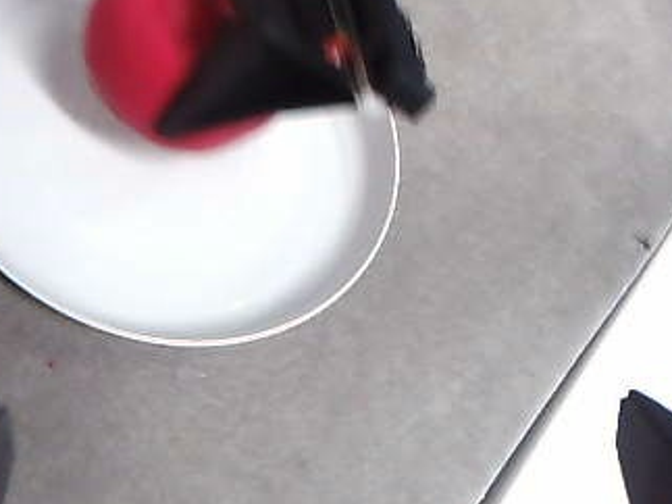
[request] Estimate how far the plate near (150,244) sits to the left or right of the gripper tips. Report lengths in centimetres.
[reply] left: 6.3
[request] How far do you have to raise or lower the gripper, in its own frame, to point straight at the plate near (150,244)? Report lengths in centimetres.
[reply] down: 7.0
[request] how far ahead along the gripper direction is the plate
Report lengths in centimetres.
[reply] 21.9
